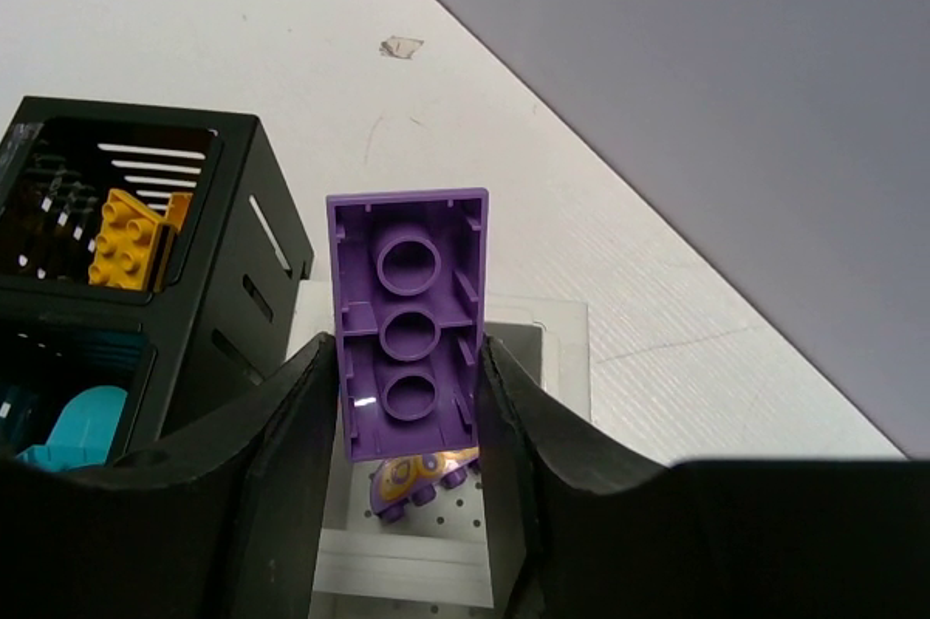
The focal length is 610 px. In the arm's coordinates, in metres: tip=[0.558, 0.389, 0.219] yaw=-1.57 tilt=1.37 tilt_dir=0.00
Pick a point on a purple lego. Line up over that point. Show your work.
Purple lego: pixel (409, 251)
Where the gripper would land: (409, 350)
Gap right in the image ≈ 0.000 m
Gap up in the image ≈ 0.016 m
Image right, in the arm's axes = (cos(yaw), sin(yaw)) = (cos(-1.57), sin(-1.57)) = (0.001, -1.000)
Image up, in the arm's axes = (-sin(yaw), cos(yaw)) = (1.000, 0.001)
Move = gap right · image right + gap up · image up = 0.000 · (0.001, -1.000) + 0.016 · (1.000, 0.001) = (0.016, 0.000) m
Target = tip + move = (0.558, 0.389) + (0.016, 0.000) = (0.574, 0.389) m
Distance to move = √(0.016² + 0.000²) = 0.016 m
Already lined up (within 0.02 m)? 0.016 < 0.02, so yes
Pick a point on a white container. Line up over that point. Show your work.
White container: pixel (409, 579)
Where the gripper would land: (409, 350)
Gap right in the image ≈ 0.000 m
Gap up in the image ≈ -0.049 m
Image right, in the arm's axes = (cos(yaw), sin(yaw)) = (cos(-1.57), sin(-1.57)) = (0.001, -1.000)
Image up, in the arm's axes = (-sin(yaw), cos(yaw)) = (1.000, 0.001)
Move = gap right · image right + gap up · image up = 0.000 · (0.001, -1.000) + (-0.049) · (1.000, 0.001) = (-0.049, 0.000) m
Target = tip + move = (0.558, 0.389) + (-0.049, 0.000) = (0.509, 0.389) m
Distance to move = √((-0.049)² + 0.000²) = 0.049 m
Already lined up (within 0.02 m)? 0.049 ≥ 0.02, so no
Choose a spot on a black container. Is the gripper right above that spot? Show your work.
Black container: pixel (30, 336)
Where the gripper would land: (409, 350)
Gap right in the image ≈ -0.154 m
Gap up in the image ≈ 0.036 m
Image right, in the arm's axes = (cos(yaw), sin(yaw)) = (cos(-1.57), sin(-1.57)) = (0.001, -1.000)
Image up, in the arm's axes = (-sin(yaw), cos(yaw)) = (1.000, 0.001)
Move = gap right · image right + gap up · image up = -0.154 · (0.001, -1.000) + 0.036 · (1.000, 0.001) = (0.036, 0.154) m
Target = tip + move = (0.558, 0.389) + (0.036, 0.154) = (0.594, 0.543) m
Distance to move = √(0.036² + 0.154²) = 0.158 m
Lined up (within 0.02 m)? 0.158 ≥ 0.02, so no
